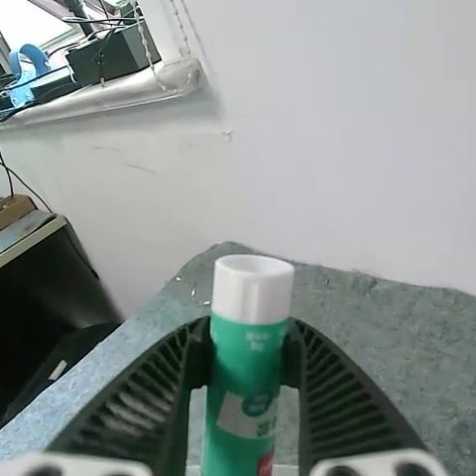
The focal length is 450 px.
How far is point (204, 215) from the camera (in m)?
0.742
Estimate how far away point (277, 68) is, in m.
0.473
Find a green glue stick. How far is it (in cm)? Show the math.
Position in the image: (250, 374)
Edges: (213, 364), (280, 369)
Size in the image = √((280 - 213)² + (369 - 364)²) = 67 px
Physical size ≈ 1.8 cm
Depth = focal length · physical size / size in the image = 450 · 1.8 / 67 = 12.1 cm
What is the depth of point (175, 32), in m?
0.520
